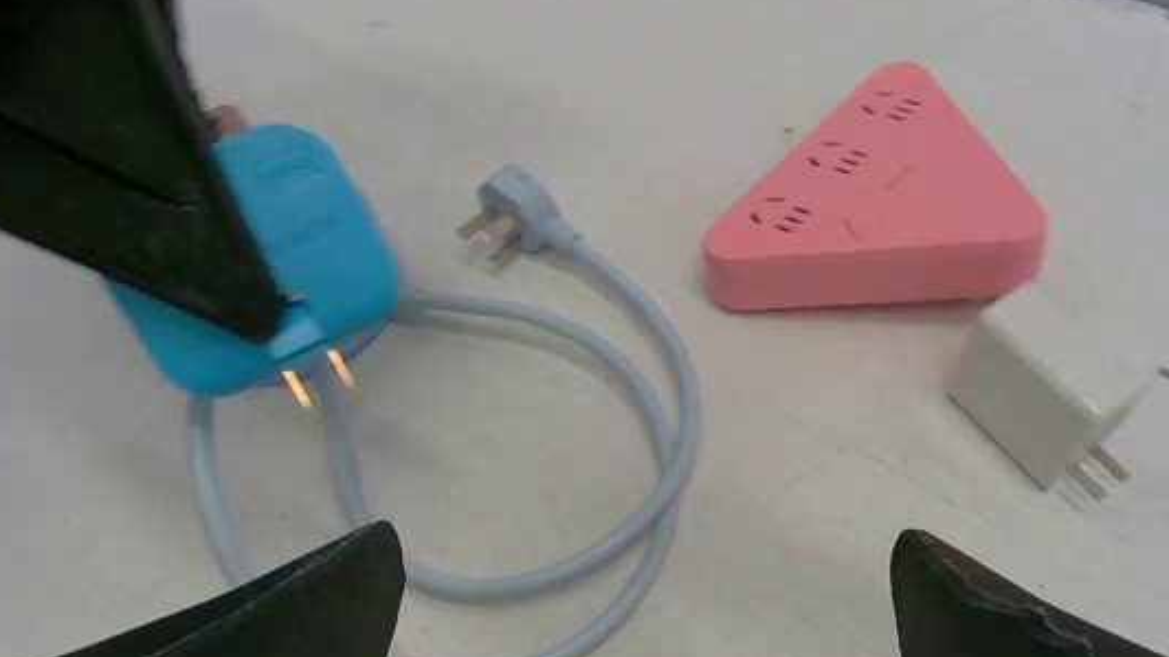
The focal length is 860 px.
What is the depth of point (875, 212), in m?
0.347
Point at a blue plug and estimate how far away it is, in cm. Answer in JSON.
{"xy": [310, 220], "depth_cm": 22.1}
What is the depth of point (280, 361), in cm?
22.3
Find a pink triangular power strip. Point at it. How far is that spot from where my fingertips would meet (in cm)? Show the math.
Where the fingertips would meet: at (643, 550), depth ≈ 14.9 cm
Pink triangular power strip: at (895, 205), depth ≈ 34.7 cm
Forward = object depth - fingertip depth = 34.7 - 14.9 = 19.8 cm
Right of the fingertips ≈ 9.4 cm
Down from the fingertips ≈ -11.7 cm
Straight-line distance = √(forward² + right² + down²) = √(19.8² + 9.4² + (-11.7)²) = 24.8 cm
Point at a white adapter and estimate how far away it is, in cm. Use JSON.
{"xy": [1038, 381], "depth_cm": 29.5}
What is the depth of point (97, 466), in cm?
34.9
